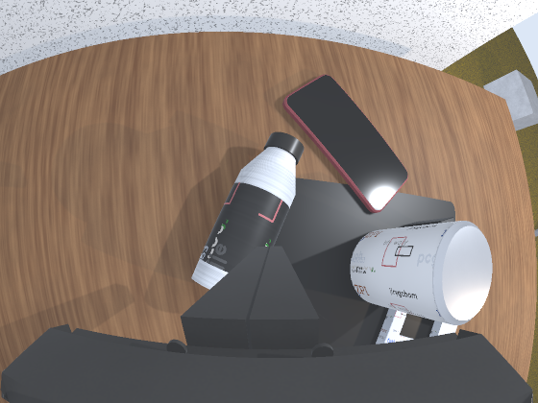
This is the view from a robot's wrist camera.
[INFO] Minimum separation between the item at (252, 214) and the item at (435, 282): 8 centimeters
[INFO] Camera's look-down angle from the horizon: 73 deg
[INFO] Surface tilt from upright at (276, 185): 82 deg
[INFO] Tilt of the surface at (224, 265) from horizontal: 17 deg
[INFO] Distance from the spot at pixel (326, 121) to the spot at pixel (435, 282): 17 centimeters
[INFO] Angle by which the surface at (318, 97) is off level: 0 deg
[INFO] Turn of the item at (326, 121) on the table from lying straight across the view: 47 deg
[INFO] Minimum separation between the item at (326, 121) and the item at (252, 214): 3 centimeters
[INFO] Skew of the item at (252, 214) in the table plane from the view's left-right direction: 66 deg
